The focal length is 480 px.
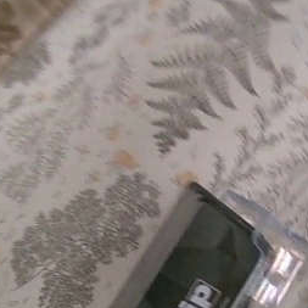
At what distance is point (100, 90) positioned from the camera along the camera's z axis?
0.413 metres

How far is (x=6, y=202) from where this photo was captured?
1.326ft

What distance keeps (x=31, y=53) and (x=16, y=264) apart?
0.688ft

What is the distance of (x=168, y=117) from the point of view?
1.207 feet

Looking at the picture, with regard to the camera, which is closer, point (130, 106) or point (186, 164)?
point (186, 164)

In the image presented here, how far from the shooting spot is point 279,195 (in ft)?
0.982

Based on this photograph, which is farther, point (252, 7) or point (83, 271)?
point (252, 7)

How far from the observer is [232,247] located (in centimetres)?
19.7

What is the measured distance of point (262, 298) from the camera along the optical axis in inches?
8.22

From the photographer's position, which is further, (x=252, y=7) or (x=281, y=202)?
(x=252, y=7)

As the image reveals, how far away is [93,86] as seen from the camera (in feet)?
1.377

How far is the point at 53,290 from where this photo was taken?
13.59 inches

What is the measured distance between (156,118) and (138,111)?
0.019 m

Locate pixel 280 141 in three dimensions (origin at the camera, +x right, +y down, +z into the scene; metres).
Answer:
(0.085, -0.008, 0.316)

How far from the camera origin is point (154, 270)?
18.3cm

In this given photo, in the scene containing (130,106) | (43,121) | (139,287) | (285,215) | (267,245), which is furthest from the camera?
(43,121)

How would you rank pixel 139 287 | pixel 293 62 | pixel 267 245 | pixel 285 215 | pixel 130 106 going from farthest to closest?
1. pixel 130 106
2. pixel 293 62
3. pixel 285 215
4. pixel 267 245
5. pixel 139 287

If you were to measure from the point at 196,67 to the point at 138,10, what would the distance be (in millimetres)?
95

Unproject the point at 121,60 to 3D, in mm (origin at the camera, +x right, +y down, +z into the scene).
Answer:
(-27, -79, 418)

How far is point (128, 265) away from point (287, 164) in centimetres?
12.8

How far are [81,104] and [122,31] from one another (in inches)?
2.99

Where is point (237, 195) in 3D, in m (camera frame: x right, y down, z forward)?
(0.055, 0.027, 0.307)

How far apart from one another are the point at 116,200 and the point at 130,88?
0.098 meters
